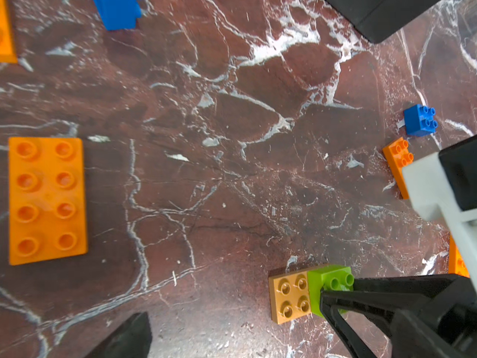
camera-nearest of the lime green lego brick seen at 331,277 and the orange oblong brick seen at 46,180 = orange oblong brick
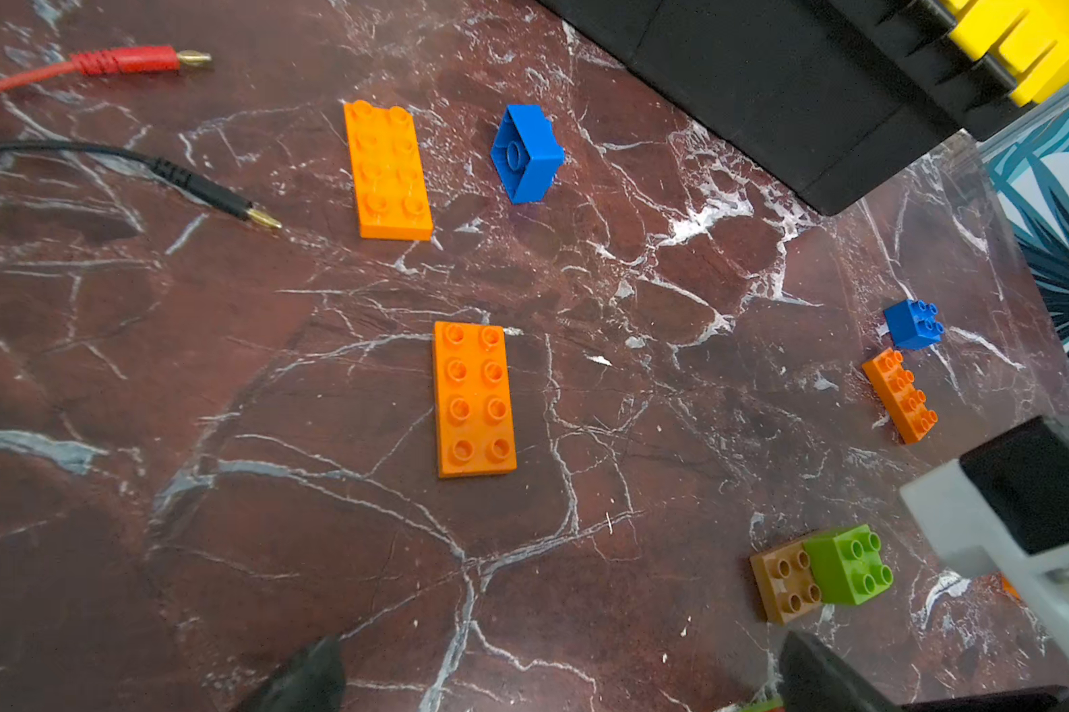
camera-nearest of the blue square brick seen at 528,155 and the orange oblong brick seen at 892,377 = blue square brick
